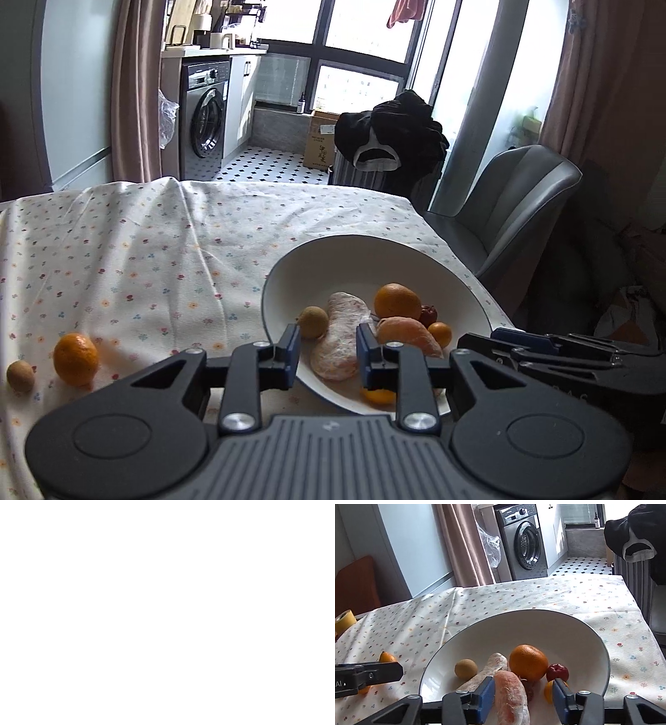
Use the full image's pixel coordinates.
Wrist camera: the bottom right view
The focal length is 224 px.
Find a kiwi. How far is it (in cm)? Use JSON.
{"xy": [466, 669], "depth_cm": 25.4}
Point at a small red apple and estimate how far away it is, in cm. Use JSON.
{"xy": [557, 672], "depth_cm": 22.3}
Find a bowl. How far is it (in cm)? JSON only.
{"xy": [576, 635], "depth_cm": 25.7}
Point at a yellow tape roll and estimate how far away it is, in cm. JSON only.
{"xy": [343, 621], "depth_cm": 49.3}
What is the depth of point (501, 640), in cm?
30.1
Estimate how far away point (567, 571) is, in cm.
231.6
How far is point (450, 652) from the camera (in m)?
0.279
